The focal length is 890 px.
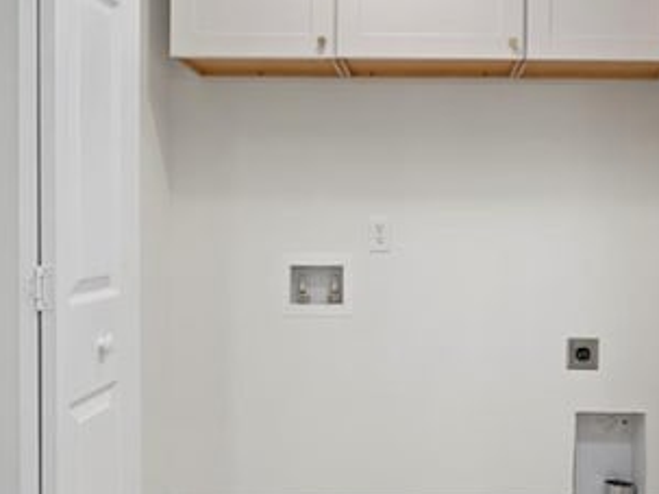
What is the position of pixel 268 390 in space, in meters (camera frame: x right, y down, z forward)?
(-0.22, 0.53, 3.35)

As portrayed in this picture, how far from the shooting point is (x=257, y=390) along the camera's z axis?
335cm

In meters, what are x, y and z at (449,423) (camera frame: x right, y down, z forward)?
(0.45, 0.66, 3.29)

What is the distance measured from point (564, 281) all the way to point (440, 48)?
0.98 metres

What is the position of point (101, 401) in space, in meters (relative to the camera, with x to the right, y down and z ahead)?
(-0.45, 0.31, 1.86)

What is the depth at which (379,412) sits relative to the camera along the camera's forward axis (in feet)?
10.9

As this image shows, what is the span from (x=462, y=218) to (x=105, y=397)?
1.74 metres

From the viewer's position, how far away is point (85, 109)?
1783mm

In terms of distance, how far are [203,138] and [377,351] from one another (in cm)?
102

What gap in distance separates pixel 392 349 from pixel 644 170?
1.15m

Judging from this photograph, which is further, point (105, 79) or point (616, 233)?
point (616, 233)

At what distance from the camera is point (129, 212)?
6.60ft

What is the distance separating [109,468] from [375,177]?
170 centimetres

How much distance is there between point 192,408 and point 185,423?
0.20 feet

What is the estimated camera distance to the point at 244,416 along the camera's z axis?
11.0 ft

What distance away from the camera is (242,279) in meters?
3.36

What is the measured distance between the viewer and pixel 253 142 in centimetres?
335

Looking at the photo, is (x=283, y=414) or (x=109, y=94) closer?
(x=109, y=94)

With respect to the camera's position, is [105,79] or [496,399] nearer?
[105,79]

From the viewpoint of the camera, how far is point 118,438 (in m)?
1.95

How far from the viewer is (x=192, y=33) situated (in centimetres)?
303
